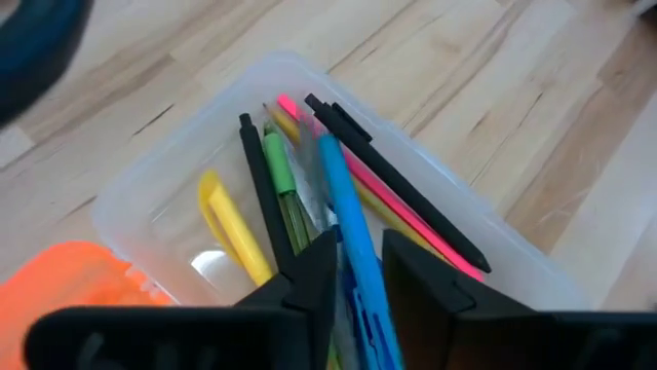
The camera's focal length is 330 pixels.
hand-cam up/down offset from the tool axis to the black pen at pixel 341,128: 24 millimetres up.
wrist-cam fingertip alignment to the green pen at pixel 272,143: 43 millimetres to the left; 16 millimetres up.
finger alignment to the orange lid: 125 millimetres to the left; 33 millimetres down.
the yellow pen at pixel 218,207 lateral side vs the fingertips: Left.
